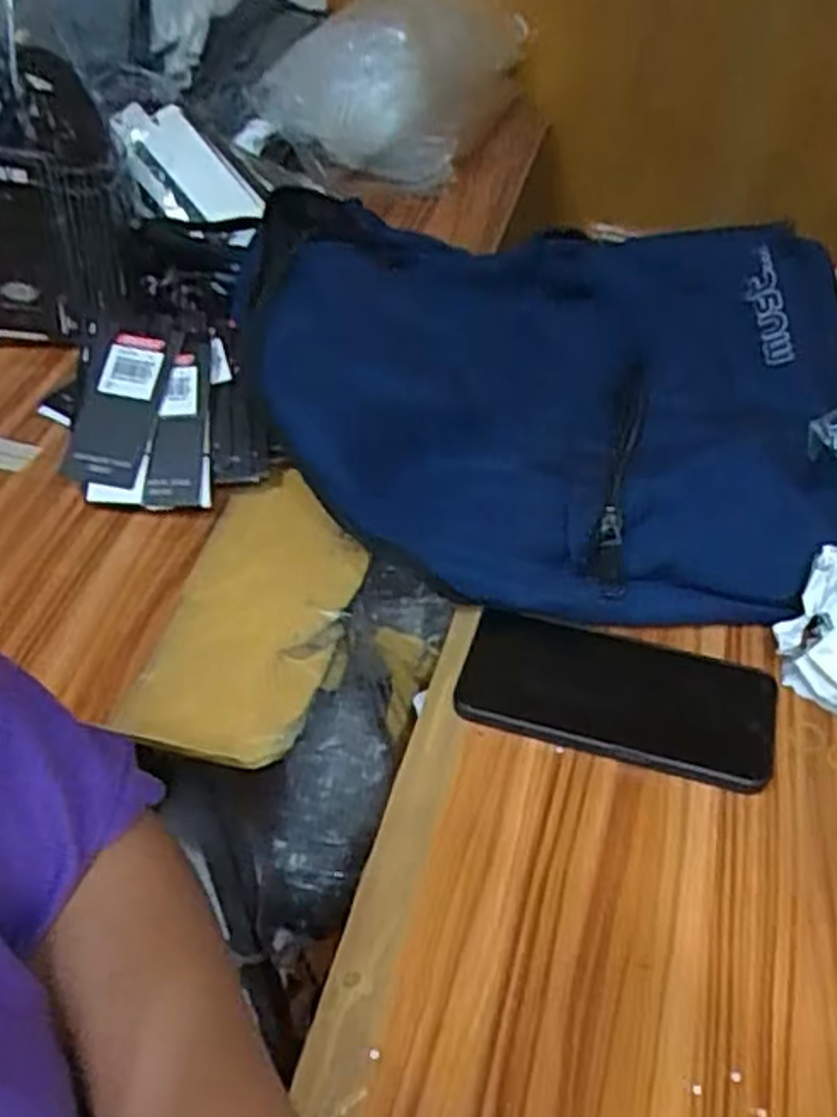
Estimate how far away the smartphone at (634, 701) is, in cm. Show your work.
Edges: (464, 658), (774, 740)
Real size parallel to the image plane: about 17.6 cm
Size in the image = sqrt((774 - 464)^2 + (740 - 658)^2) = 321 px
Focal length: about 950 px
Distance = focal length * real size / size in the image = 950 * 17.6 / 321 = 52.1 cm
